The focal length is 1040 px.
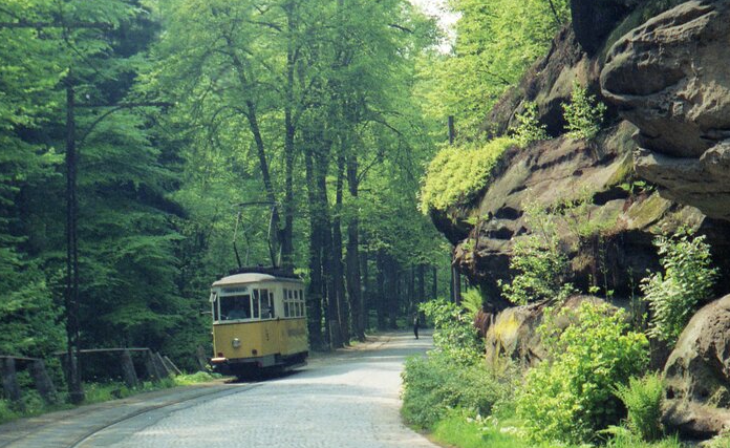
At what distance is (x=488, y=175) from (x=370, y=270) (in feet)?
197

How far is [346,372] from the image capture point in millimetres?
31601

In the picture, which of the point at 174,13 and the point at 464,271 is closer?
the point at 464,271

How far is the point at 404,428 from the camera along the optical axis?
1766cm

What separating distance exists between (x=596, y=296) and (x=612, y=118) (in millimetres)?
3438

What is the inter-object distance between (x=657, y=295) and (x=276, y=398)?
41.7 ft

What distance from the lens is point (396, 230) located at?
2031 inches

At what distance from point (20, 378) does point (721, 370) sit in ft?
58.8

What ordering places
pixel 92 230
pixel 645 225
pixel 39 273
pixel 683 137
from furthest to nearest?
pixel 92 230 > pixel 39 273 > pixel 645 225 > pixel 683 137

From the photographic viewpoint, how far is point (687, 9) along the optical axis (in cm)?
1047

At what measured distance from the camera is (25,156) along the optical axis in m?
24.9

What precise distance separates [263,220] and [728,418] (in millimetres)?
38594

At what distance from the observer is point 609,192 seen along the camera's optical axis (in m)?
14.9

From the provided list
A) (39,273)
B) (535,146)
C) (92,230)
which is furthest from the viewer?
(92,230)

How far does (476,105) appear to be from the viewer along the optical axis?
91.3ft

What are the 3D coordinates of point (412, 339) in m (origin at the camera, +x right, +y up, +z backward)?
(2.56, -6.16, -55.63)

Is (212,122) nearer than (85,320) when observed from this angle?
No

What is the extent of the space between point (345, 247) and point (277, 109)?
1434 centimetres

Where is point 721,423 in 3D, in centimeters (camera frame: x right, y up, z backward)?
(365, -204, -1060)

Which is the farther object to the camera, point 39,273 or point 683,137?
point 39,273

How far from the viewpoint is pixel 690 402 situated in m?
11.2

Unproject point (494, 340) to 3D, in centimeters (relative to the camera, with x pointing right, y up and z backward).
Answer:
(225, -202, -1805)

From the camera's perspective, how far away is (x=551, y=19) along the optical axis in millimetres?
21720
